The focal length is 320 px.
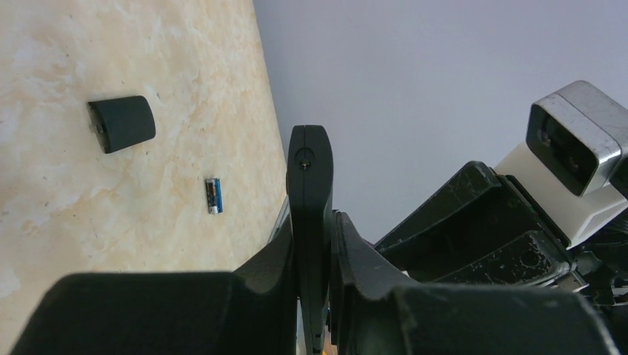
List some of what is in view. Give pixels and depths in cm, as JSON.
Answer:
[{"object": "black remote", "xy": [309, 177], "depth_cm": 9.2}]

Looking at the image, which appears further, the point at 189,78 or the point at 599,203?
the point at 189,78

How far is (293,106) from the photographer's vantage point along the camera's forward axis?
728mm

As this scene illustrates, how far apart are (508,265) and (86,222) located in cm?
26.2

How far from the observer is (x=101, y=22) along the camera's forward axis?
24.2 centimetres

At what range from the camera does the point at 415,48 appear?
64.6cm

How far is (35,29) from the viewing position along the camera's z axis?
19.3 centimetres

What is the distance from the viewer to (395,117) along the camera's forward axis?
718 mm

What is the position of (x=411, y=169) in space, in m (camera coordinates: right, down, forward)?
(0.222, -0.019, 0.773)

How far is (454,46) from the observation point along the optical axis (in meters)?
0.635

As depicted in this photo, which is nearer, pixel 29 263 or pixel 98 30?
pixel 29 263

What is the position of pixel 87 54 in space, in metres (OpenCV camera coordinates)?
(-0.167, -0.089, 0.227)

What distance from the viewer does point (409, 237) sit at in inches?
7.60

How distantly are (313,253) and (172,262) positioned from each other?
0.842ft

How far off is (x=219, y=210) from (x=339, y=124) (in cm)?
42.0

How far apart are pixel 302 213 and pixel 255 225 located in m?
0.449

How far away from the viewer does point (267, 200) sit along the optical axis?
0.597m

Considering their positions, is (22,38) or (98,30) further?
(98,30)
